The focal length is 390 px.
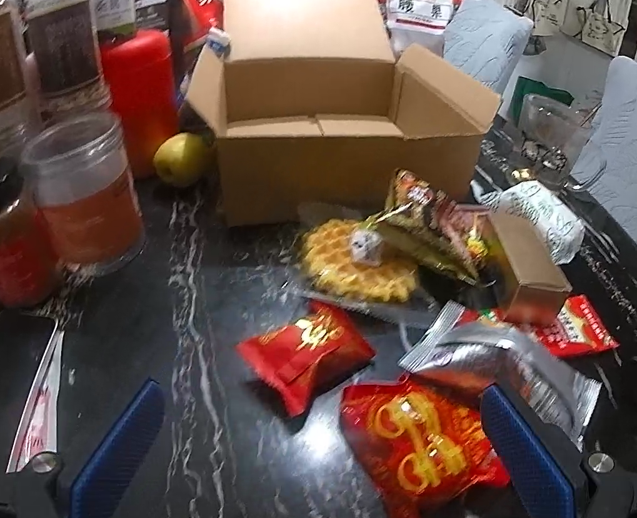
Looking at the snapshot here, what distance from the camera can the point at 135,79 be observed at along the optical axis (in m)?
0.305

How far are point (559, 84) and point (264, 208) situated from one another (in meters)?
2.478

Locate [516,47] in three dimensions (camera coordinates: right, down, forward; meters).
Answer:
(0.410, -0.444, 0.635)

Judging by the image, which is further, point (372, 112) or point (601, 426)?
point (372, 112)

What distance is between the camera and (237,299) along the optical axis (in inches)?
10.66

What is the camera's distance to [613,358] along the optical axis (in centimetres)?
24.0

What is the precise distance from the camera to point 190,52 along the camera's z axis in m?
0.437

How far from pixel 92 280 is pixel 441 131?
14.69 inches

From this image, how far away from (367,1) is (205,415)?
573 mm

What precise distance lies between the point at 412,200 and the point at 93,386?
9.80 inches

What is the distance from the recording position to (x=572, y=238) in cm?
30.2

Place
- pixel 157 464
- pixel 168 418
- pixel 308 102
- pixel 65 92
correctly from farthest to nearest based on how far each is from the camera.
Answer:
1. pixel 308 102
2. pixel 65 92
3. pixel 168 418
4. pixel 157 464

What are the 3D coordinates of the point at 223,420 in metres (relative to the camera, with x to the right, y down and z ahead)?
(-0.055, 0.093, 0.204)

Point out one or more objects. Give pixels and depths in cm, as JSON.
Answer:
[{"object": "black marbled desk", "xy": [195, 472], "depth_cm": 17.8}, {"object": "open brown cardboard box", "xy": [321, 140], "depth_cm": 28.1}]

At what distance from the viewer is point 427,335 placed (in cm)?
22.8

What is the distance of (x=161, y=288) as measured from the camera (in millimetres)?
274

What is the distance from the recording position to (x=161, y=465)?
17.8cm

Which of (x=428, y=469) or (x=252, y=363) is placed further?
(x=252, y=363)
